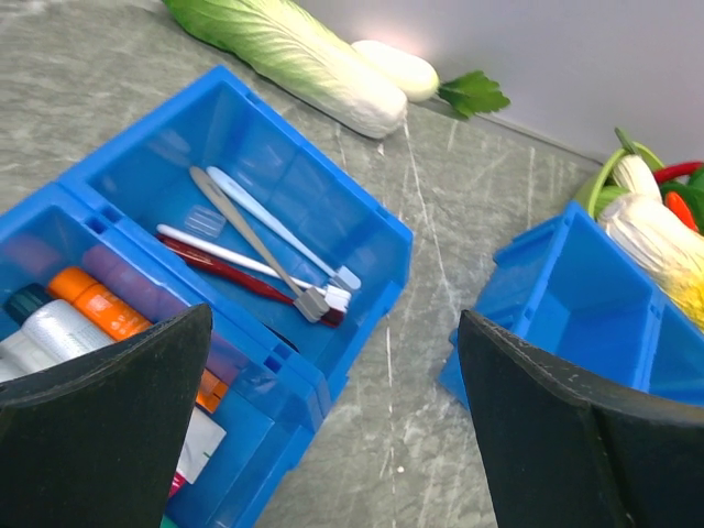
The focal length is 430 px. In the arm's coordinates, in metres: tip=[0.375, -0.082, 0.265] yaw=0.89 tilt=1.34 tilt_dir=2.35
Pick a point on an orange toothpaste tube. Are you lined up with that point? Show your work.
Orange toothpaste tube: pixel (108, 312)
Where the gripper would land if lowered vertically: (216, 395)
Error right in the picture ≈ -0.087 m
Error up in the picture ≈ 0.050 m
Picture right, in the arm's axes = (cos(yaw), sin(yaw)) = (cos(0.89), sin(0.89)) = (0.629, 0.777)
Picture up, in the arm's axes = (-sin(yaw), cos(yaw)) = (-0.777, 0.629)
Move = error right × picture right + error up × picture up = -0.087 × (0.629, 0.777) + 0.050 × (-0.777, 0.629) = (-0.094, -0.036) m
Target = tip + move = (0.375, -0.082) + (-0.094, -0.036) = (0.281, -0.118) m
Length of the move = √((-0.094)² + (-0.036)²) = 0.101 m
Lined up (within 0.02 m)? 0.101 ≥ 0.02, so no
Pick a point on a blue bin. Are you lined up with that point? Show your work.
Blue bin: pixel (94, 219)
Where the gripper would land if lowered vertically: (216, 395)
Error right in the picture ≈ -0.101 m
Error up in the picture ≈ 0.085 m
Picture right, in the arm's axes = (cos(yaw), sin(yaw)) = (cos(0.89), sin(0.89)) = (0.629, 0.777)
Picture up, in the arm's axes = (-sin(yaw), cos(yaw)) = (-0.777, 0.629)
Move = error right × picture right + error up × picture up = -0.101 × (0.629, 0.777) + 0.085 × (-0.777, 0.629) = (-0.130, -0.025) m
Target = tip + move = (0.375, -0.082) + (-0.130, -0.025) = (0.245, -0.107) m
Length of the move = √((-0.130)² + (-0.025)²) = 0.132 m
Lined up (within 0.02 m)? 0.132 ≥ 0.02, so no
